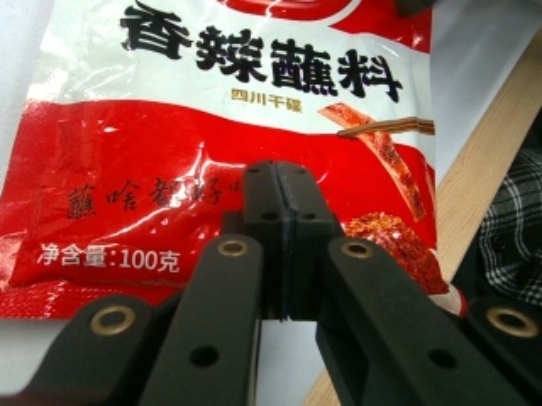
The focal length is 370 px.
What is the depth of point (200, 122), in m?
0.110
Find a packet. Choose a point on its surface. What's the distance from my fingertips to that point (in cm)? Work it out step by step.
Where the fingertips would meet: pixel (282, 224), depth: about 11.2 cm
Packet: pixel (187, 88), depth: about 11.5 cm
Ahead = object depth - fingertip depth = 11.5 - 11.2 = 0.3 cm
Right of the fingertips: about -3.0 cm
Down from the fingertips: about -4.2 cm
Straight-line distance = sqrt(ahead^2 + right^2 + down^2) = sqrt(0.3^2 + (-3.0)^2 + (-4.2)^2) = 5.2 cm
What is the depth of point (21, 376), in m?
0.093
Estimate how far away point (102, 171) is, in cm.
9.9
